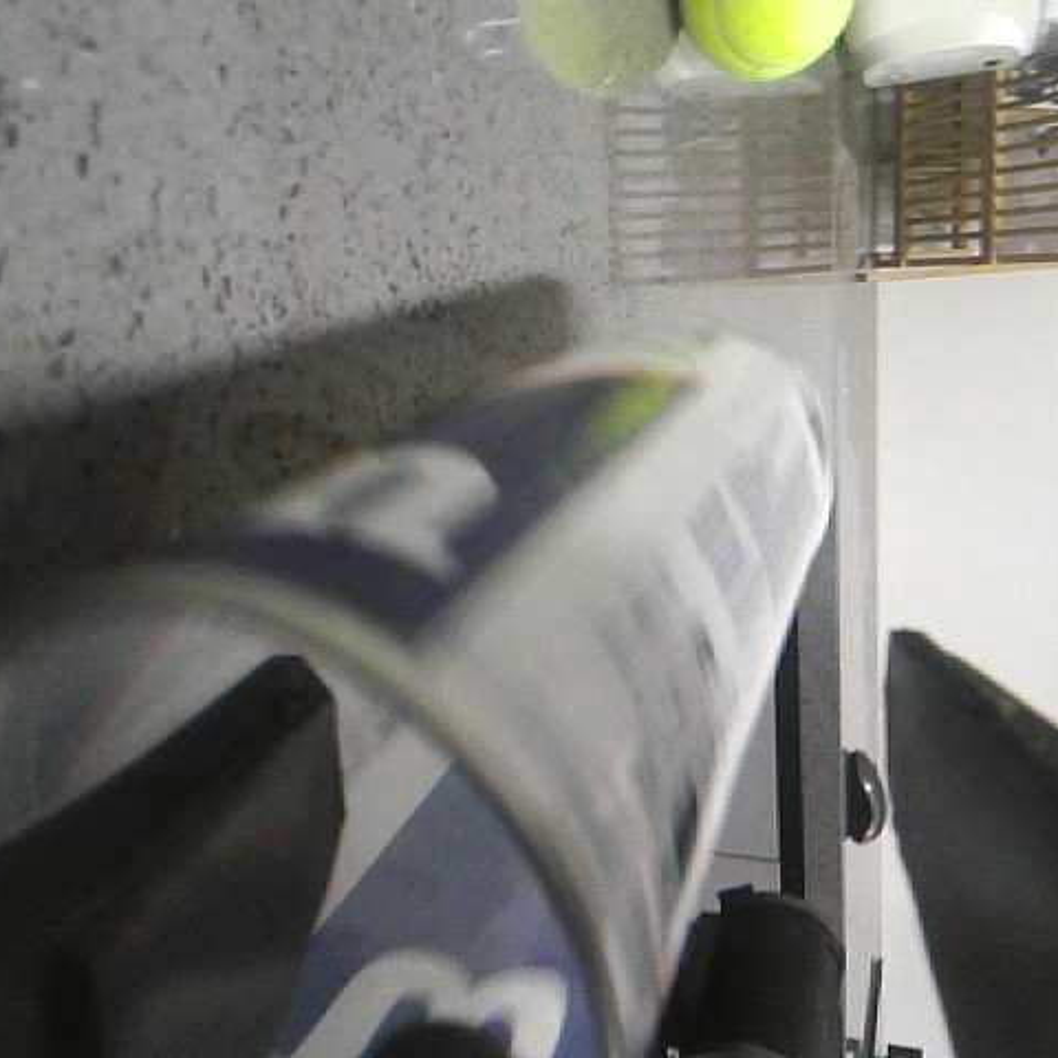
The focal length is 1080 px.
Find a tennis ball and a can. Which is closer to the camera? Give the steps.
Tennis ball: pixel (752, 38), depth ≈ 37.1 cm
Can: pixel (536, 596), depth ≈ 12.3 cm
Comparison: 12.3 < 37.1
Answer: can
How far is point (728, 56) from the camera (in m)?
0.381
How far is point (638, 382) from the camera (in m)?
0.211
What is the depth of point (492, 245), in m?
0.233
